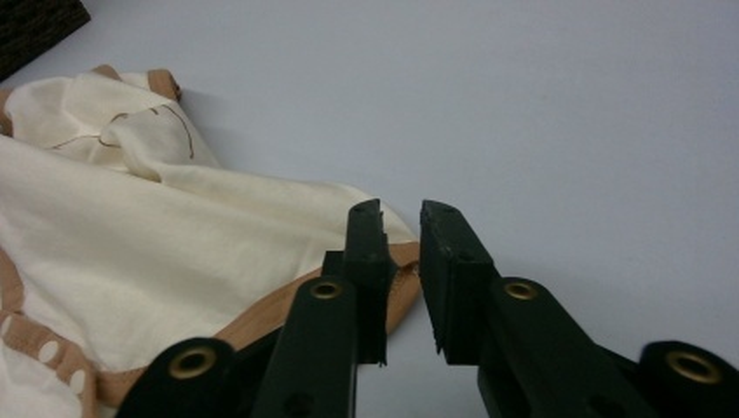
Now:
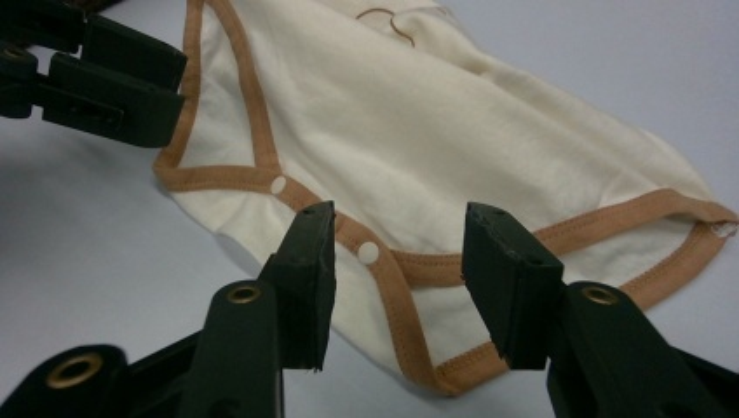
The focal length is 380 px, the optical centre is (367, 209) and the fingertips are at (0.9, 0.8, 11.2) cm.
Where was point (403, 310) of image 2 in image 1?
out of view
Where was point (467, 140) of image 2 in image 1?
[148, 246]
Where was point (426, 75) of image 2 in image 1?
[98, 194]
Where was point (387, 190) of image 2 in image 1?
[99, 309]
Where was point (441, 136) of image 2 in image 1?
[129, 247]
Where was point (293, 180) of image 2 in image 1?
[21, 315]
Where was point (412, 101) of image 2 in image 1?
[90, 222]
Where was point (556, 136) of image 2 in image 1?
[235, 221]
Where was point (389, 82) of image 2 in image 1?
[69, 207]
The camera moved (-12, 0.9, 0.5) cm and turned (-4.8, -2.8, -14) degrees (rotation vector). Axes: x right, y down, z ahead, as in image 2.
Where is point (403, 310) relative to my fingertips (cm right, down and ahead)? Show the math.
In image 1: out of view, so can't triangulate
Estimated depth: about 13.9 cm
Right of the camera = (x - centre x) * depth / focal length = (403 - 367) * 13.9 / 380 = 1.3 cm
Down from the camera = (y - centre y) * depth / focal length = (310 - 209) * 13.9 / 380 = 3.7 cm
Offset = (right, down, depth) - fingertips = (1.3, 3.7, 13.9) - (0.9, 0.8, 11.2) = (0.4, 2.9, 2.7) cm
Would closing now pinch that exact spot? no
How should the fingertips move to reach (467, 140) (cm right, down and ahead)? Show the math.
In image 1: (148, 246)
Lens distortion: small
Without the rotation = (148, 246) rotated by (4.8, 2.8, 14) degrees = (173, 163)
Parallax in x = 173 - 467 = -294 px
Pixels from centre = 173 - 367 = -194 px
Depth = (focal length * move right - pixels from centre * move ahead) / parallax = (380 * (-12) - (-194) * 0.5) / (-294) = (-4560 - (-97)) / (-294) = -4463 / (-294) = 15.2 cm
Right of the camera = (x - centre x) * depth / focal length = (467 - 367) * 15.2 / 380 = 4.0 cm
Down from the camera = (y - centre y) * depth / focal length = (140 - 209) * 15.2 / 380 = -2.8 cm
Offset = (right, down, depth) - fingertips = (4.0, -2.8, 15.2) - (0.9, 0.8, 11.2) = (3.1, -3.6, 4.0) cm
Would closing now pinch that exact spot? no
